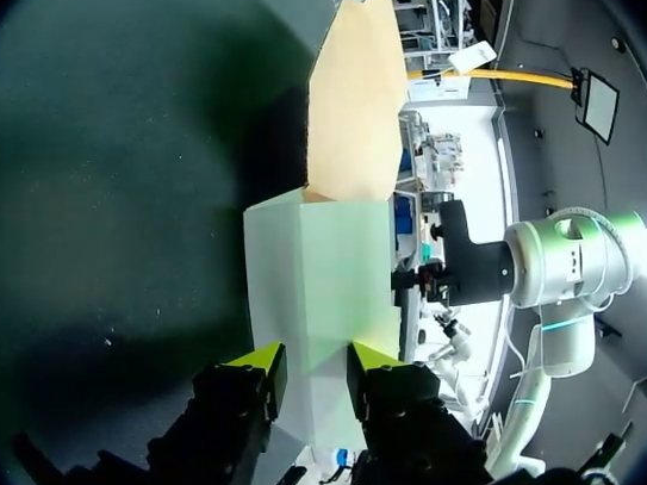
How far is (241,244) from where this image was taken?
0.14m

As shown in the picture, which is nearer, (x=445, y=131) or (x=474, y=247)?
(x=474, y=247)

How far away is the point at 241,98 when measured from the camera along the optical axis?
0.434 feet

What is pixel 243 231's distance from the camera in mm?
137

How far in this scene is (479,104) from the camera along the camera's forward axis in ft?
11.64

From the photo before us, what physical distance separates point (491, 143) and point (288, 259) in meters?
5.63

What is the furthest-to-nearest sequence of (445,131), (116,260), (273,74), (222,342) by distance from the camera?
(445,131), (273,74), (222,342), (116,260)

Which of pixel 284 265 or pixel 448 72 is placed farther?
pixel 448 72

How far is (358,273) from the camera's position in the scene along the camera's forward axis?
113 millimetres

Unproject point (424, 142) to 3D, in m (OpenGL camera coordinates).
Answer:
(1.949, 1.939, -4.306)

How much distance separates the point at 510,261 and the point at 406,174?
173.81 inches

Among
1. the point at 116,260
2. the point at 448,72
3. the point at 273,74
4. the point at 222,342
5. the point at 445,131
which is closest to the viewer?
the point at 116,260

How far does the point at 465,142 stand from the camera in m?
4.25

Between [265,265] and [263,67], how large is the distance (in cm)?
14.6

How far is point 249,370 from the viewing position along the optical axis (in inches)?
3.08

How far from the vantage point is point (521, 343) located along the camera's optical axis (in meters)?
3.43

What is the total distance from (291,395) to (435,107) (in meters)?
5.03

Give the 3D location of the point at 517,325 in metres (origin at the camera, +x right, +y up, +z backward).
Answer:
(3.683, -1.525, -3.511)

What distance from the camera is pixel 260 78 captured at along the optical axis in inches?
5.83

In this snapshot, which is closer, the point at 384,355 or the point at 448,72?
the point at 384,355

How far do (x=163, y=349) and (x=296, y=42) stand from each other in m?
0.28

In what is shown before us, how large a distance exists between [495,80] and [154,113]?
5.63 m

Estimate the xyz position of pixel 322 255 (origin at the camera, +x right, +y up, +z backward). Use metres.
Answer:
(0.000, -0.005, -0.106)
